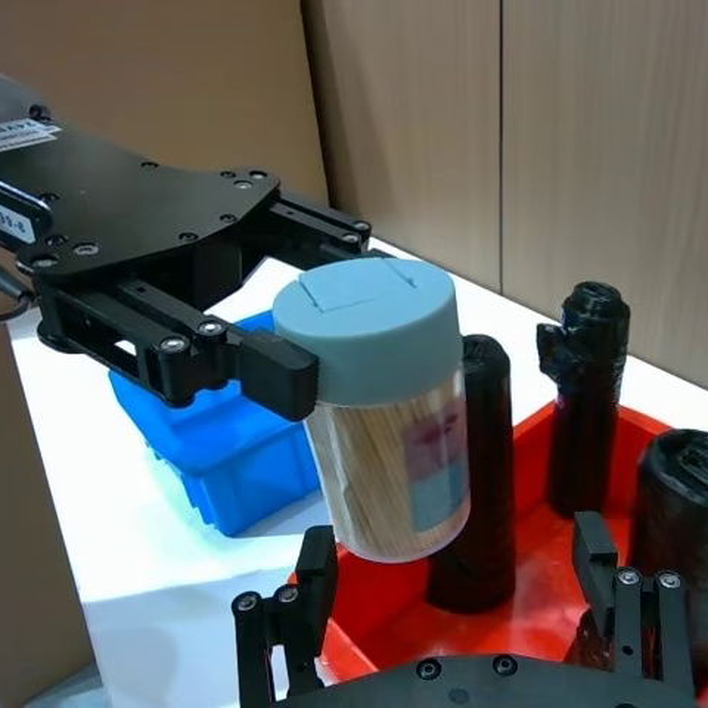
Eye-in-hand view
the pale grey-blue lid, width
[meters] about 0.042 metres
